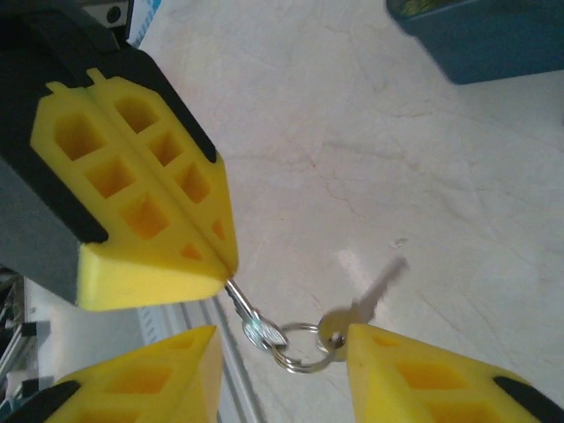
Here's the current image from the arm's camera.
- camera distance the table near x=397, y=159 minus the key near x=236, y=298: 11.2 centimetres
- farther from lens, pixel x=329, y=197 or pixel x=472, y=191: Pixel x=329, y=197
- depth of pixel x=119, y=246: 7.7 centimetres
- farther target (pixel x=120, y=136, pixel x=401, y=227): Pixel x=401, y=227
- 3D dist pixel x=120, y=136 to the key near x=236, y=298: 5.7 centimetres
- farther of pixel x=177, y=307 and pixel x=252, y=376: Pixel x=177, y=307
